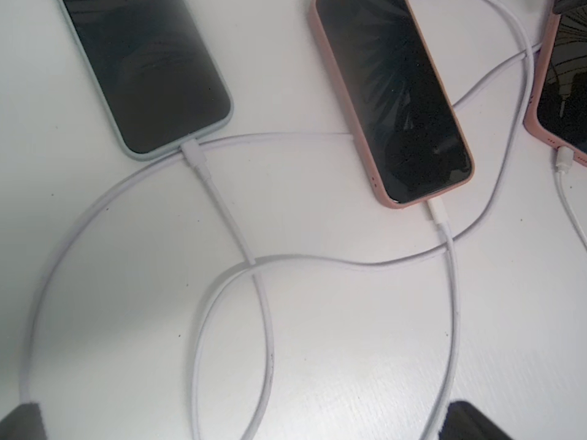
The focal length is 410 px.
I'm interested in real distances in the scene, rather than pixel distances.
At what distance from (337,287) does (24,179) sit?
0.196m

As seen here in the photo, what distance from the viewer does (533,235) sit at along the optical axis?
31.9 centimetres

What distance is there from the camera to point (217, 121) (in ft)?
0.809

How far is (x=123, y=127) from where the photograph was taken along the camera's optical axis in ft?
0.751

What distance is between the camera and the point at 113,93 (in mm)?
229

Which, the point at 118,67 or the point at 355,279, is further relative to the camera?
the point at 355,279

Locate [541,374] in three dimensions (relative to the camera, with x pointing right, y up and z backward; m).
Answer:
(0.159, -0.093, -0.302)

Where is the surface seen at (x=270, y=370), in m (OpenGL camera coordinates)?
(-0.015, -0.080, -0.245)

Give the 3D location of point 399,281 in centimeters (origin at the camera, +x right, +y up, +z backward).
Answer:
(6.6, -3.6, -28.1)

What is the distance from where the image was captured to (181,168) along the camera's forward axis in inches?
9.69

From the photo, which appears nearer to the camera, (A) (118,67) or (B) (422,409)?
(A) (118,67)

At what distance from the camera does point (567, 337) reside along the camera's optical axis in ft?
1.029

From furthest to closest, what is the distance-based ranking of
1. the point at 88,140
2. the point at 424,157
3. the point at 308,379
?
the point at 424,157 > the point at 308,379 > the point at 88,140

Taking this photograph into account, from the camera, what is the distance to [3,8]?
0.736 feet

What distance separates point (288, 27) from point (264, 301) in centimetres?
17.6

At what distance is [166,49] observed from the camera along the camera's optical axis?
0.795 feet

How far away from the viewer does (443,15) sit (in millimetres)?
327

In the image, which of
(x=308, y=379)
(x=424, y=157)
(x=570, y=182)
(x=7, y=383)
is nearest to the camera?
(x=7, y=383)

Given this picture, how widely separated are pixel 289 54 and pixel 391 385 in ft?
0.692

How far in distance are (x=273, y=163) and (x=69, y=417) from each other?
0.578 ft

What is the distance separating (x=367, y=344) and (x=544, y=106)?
8.47 inches

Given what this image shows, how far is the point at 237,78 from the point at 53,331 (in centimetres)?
18.0

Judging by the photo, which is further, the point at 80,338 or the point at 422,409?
the point at 422,409
